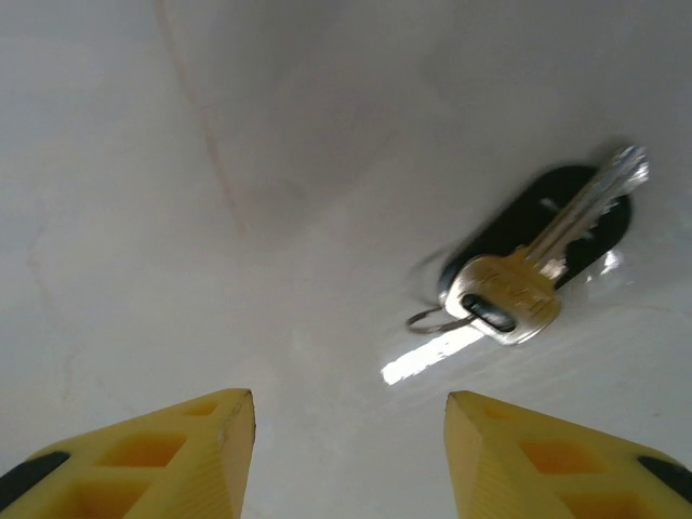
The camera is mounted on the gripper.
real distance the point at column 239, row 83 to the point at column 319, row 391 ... 9.9 centimeters
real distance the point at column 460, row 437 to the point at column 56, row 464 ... 6.9 centimeters
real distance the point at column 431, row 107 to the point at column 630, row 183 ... 4.4 centimeters
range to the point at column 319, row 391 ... 14.5 centimeters
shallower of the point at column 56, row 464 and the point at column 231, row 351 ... The point at column 56, row 464
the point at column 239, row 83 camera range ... 10.5 centimeters
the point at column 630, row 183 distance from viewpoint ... 8.6 centimeters
